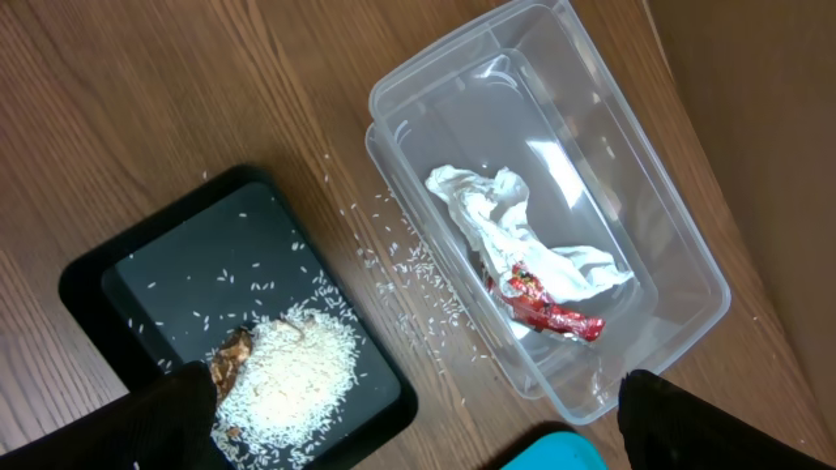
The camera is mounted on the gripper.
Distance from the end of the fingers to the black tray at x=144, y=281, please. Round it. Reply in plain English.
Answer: From the fingertips, the distance to the black tray at x=144, y=281 comes to 36 cm.
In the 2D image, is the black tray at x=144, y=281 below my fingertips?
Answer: No.
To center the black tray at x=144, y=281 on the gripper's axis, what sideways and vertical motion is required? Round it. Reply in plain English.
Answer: To center the black tray at x=144, y=281 on the tool axis, the gripper moves 24 cm to the left and 13 cm down.
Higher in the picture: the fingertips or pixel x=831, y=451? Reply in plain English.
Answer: The fingertips are higher in the picture.
